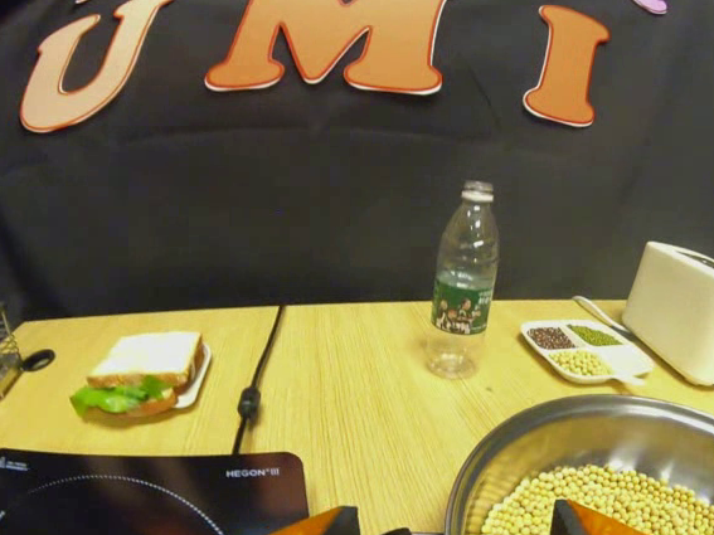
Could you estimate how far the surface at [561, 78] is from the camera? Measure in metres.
It's roughly 0.591 metres from the lens.
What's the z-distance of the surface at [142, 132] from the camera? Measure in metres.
0.558 metres or so.
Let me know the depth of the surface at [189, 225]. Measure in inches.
24.6 inches from the camera.
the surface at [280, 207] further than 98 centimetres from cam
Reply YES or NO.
NO.
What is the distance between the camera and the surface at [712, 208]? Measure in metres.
The surface at [712, 208] sits about 0.686 metres away.
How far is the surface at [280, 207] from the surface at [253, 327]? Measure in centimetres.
About 22.3 centimetres apart.
